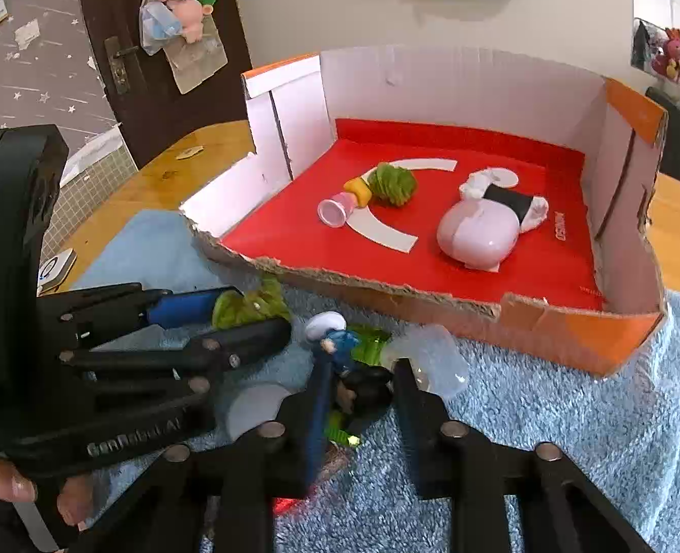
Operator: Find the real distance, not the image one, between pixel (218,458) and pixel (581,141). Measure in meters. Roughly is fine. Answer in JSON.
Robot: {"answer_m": 0.32}
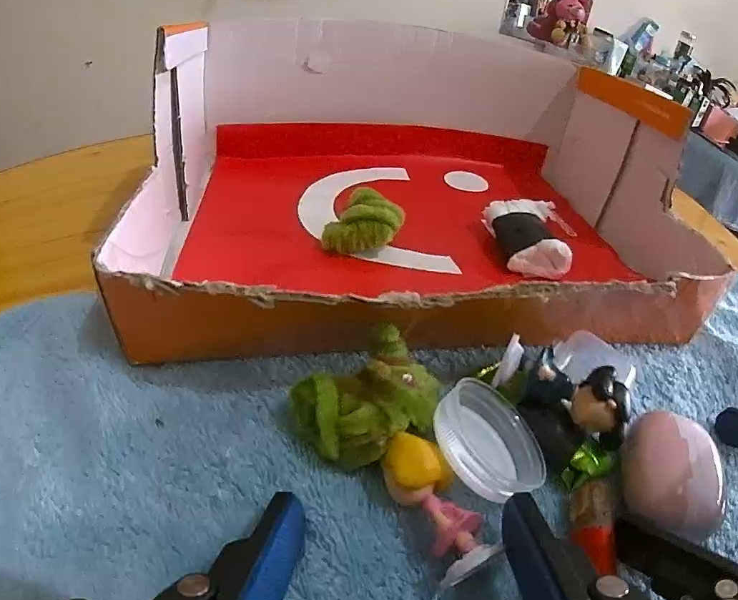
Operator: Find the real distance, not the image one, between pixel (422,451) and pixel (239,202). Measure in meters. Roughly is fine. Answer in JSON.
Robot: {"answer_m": 0.19}
